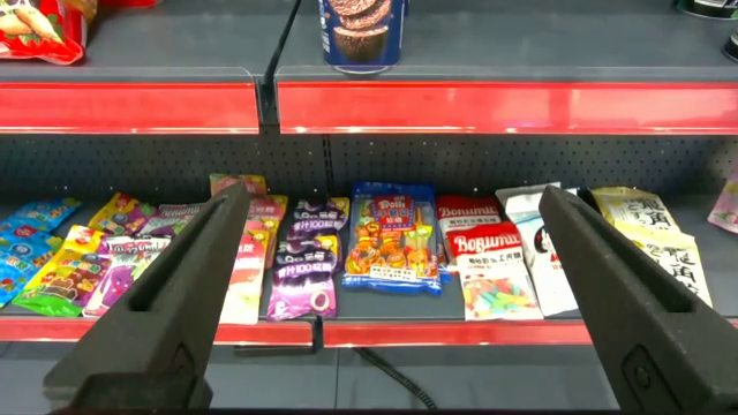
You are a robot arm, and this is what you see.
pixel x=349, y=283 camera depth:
62.4 cm
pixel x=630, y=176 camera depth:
77.7 cm
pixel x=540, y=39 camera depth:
34.6 cm
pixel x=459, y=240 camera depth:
66.2 cm
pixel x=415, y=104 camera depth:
30.1 cm
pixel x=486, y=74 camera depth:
29.6 cm
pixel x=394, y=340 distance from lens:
61.0 cm
